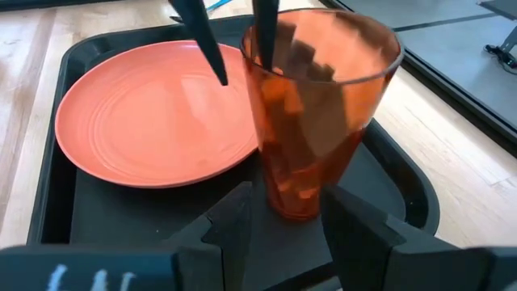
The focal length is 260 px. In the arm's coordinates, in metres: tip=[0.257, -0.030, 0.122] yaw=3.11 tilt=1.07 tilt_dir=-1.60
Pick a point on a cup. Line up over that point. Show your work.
Cup: at (311, 113)
Spot straight below the gripper: (271, 277)
Error right in the picture ≈ 0.015 m
Error up in the picture ≈ 0.042 m
Picture right, in the arm's axes = (cos(yaw), sin(yaw)) = (cos(3.11), sin(3.11)) = (-1.000, 0.032)
Picture up, in the arm's axes = (-sin(yaw), cos(yaw)) = (-0.032, -1.000)
Move = error right × picture right + error up × picture up = 0.015 × (-1.000, 0.032) + 0.042 × (-0.032, -1.000) = (-0.016, -0.042) m
Goal = tip + move = (0.257, -0.030) + (-0.016, -0.042) = (0.241, -0.072) m
Length of the move = √((-0.016)² + (-0.042)²) = 0.045 m
Lined up before the move (within 0.02 m)? 0.045 ≥ 0.02, so no
